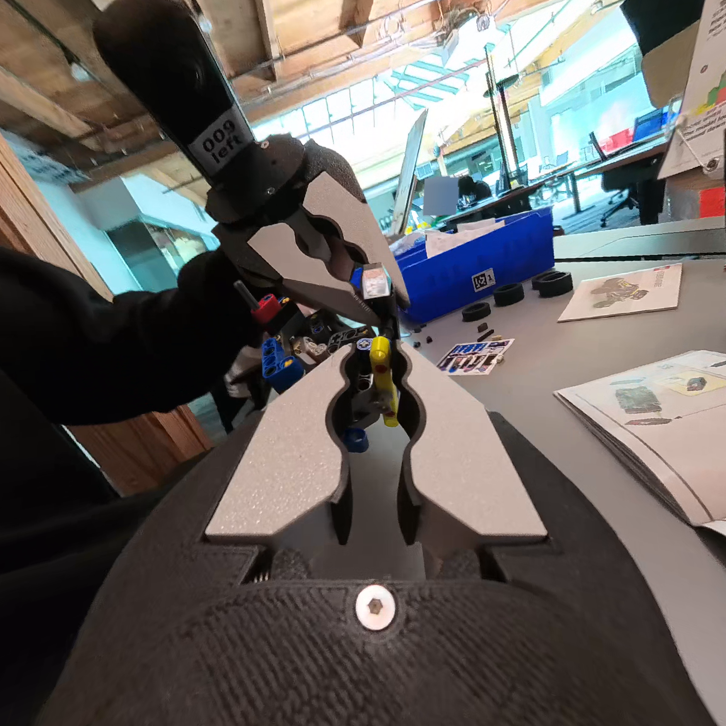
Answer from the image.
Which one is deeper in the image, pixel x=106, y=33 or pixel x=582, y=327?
pixel x=582, y=327
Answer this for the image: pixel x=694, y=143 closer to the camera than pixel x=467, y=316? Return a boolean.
true
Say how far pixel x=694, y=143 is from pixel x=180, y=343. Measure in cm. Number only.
56.9
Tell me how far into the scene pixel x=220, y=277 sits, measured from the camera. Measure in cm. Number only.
31.0
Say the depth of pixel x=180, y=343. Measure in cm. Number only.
34.6
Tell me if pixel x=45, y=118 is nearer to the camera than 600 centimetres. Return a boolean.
true
